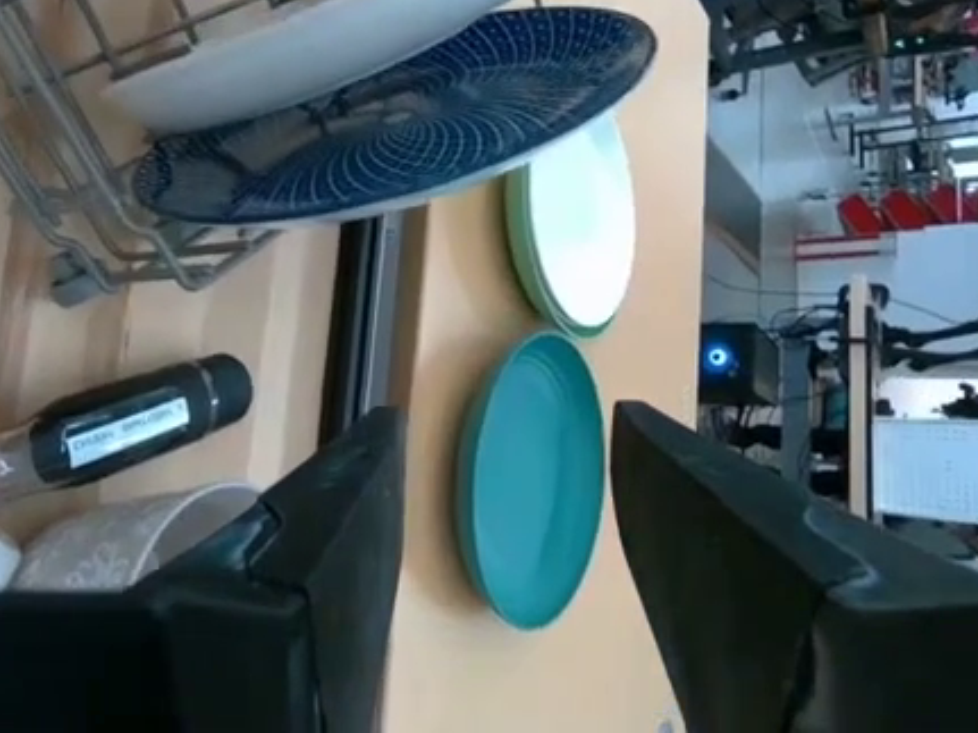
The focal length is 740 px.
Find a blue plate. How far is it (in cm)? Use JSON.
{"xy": [443, 121], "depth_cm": 25.3}
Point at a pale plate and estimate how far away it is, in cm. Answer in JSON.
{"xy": [377, 17], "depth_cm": 22.7}
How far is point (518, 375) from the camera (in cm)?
64.8
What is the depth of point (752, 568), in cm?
6.7
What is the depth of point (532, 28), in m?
0.30
